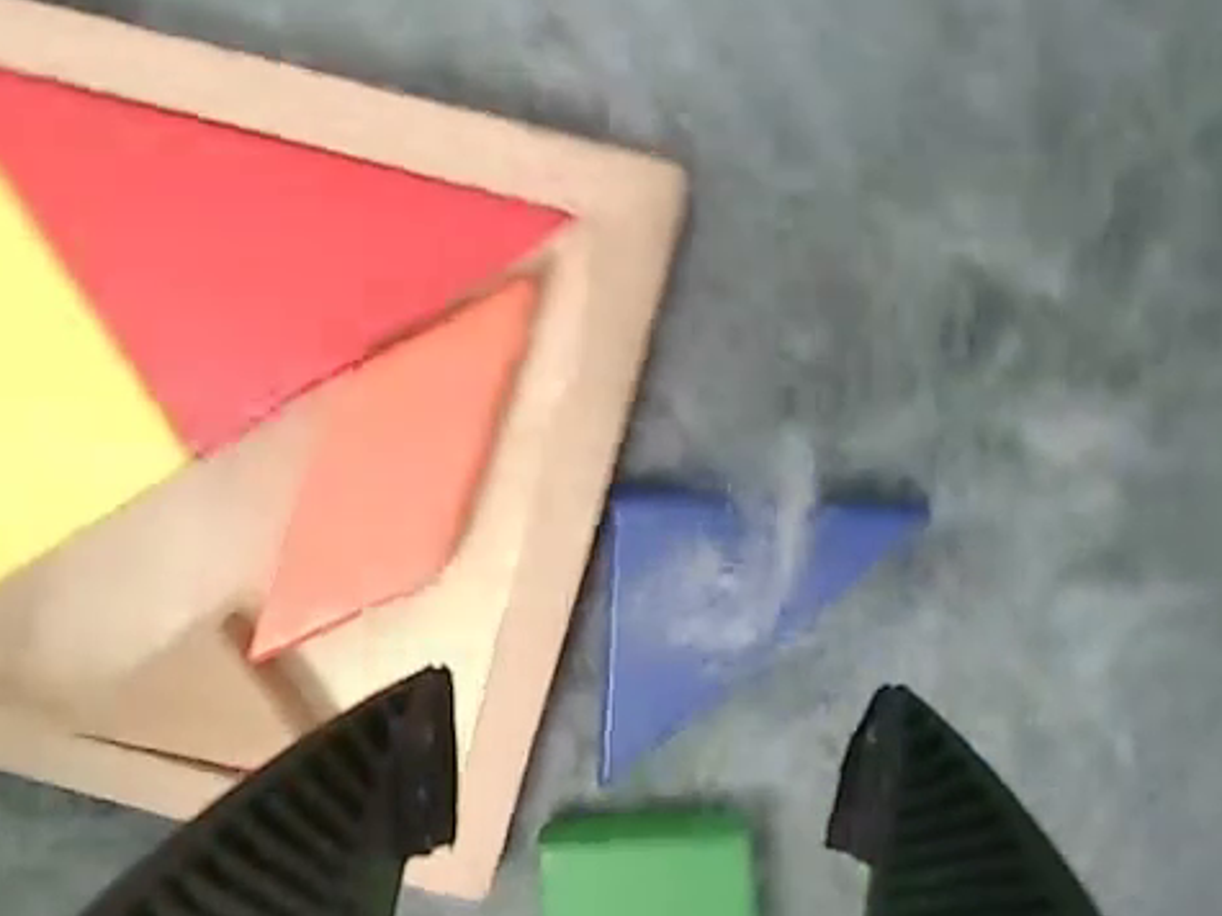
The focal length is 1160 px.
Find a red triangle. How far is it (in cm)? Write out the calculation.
Location: (250, 261)
Edge pixels: (172, 421), (247, 132)
Span in the image = sqrt((247 - 172)^2 + (421 - 132)^2) = 299 px
True span ≈ 4.5 cm
Distance = focal length * true span / span in the image = 1160 * 4.5 / 299 = 17.5 cm
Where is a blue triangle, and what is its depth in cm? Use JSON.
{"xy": [708, 595], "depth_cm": 18.7}
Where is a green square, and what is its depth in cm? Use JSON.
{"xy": [649, 891], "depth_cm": 20.0}
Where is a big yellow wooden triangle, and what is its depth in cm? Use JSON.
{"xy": [21, 433], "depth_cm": 18.4}
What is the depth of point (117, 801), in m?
0.21
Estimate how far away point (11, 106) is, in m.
0.17
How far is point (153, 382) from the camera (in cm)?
17.9
